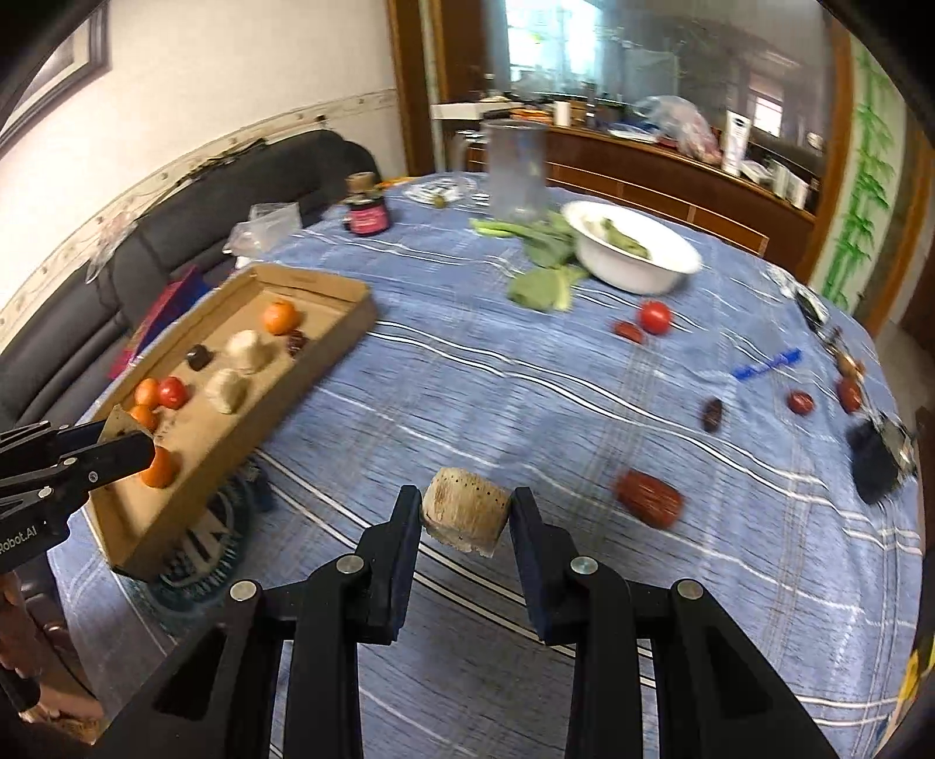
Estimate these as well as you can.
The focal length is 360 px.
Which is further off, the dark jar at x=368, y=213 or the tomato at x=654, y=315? the dark jar
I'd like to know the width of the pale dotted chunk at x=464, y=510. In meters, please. 0.028m
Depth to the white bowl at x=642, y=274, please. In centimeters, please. 29.1cm
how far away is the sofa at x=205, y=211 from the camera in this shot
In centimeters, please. 81.6cm
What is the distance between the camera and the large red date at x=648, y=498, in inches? 6.8in
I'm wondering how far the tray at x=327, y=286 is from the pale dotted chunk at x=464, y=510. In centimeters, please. 28.3cm
